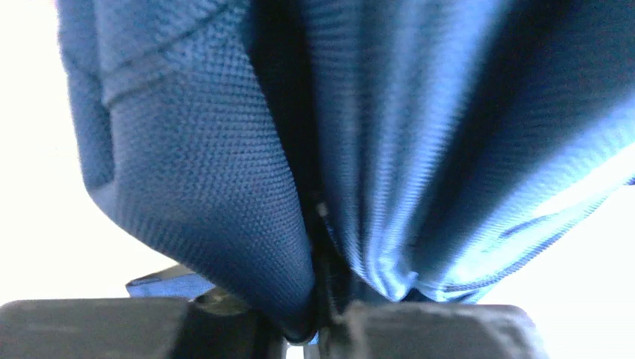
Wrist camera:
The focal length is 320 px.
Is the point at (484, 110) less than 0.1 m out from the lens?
Yes.

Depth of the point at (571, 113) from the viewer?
Approx. 0.062 m.

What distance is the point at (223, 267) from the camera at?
Approx. 0.069 m.

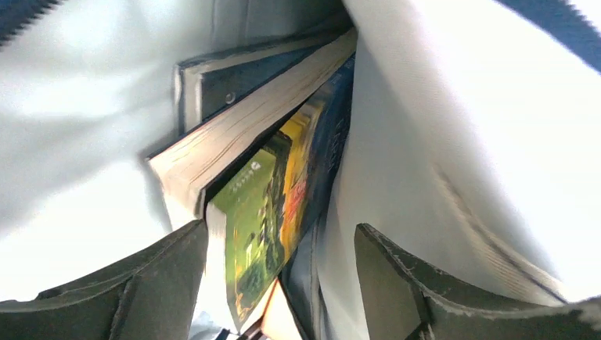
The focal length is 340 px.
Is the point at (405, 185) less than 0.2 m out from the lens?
Yes.

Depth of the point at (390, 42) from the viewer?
Approx. 0.126 m.

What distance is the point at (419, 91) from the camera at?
Approx. 0.124 m.

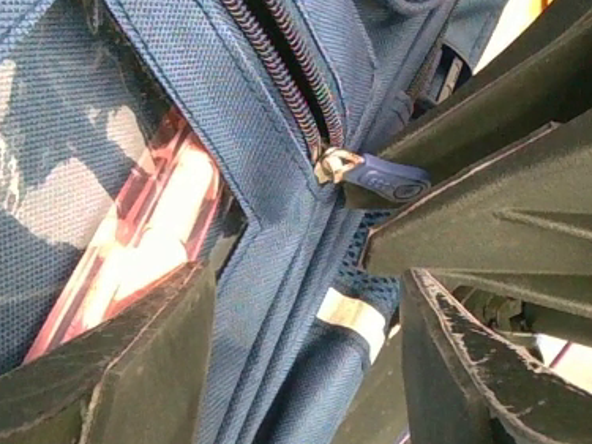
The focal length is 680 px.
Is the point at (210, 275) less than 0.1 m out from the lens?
No.

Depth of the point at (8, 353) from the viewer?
Approx. 0.122 m.

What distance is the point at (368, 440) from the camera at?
Approx. 0.329 m.

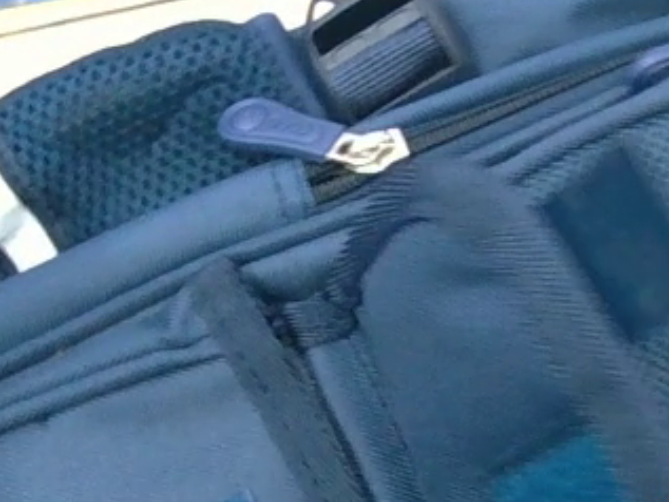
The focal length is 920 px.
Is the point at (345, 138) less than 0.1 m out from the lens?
No.

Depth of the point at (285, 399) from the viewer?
Approx. 0.188 m.

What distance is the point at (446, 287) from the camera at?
Approx. 0.181 m.

